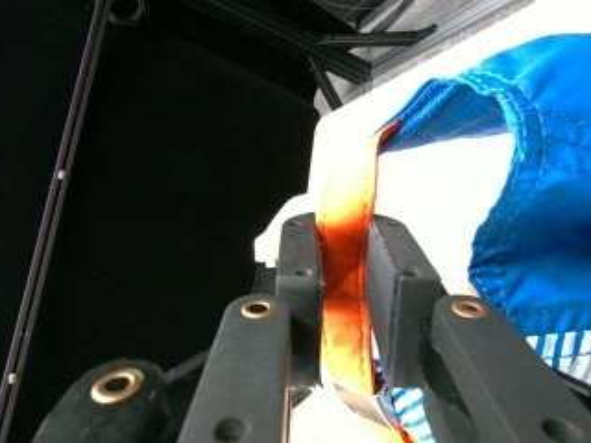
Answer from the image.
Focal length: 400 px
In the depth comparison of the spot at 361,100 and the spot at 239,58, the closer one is the spot at 361,100.
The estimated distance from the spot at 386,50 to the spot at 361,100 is 4 ft.
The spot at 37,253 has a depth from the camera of 4 ft.
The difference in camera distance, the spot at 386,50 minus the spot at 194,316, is 1 ft.
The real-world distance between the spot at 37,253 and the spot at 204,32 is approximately 3 ft.
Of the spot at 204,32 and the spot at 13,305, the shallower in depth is the spot at 13,305.
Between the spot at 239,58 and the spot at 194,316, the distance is 3 ft.
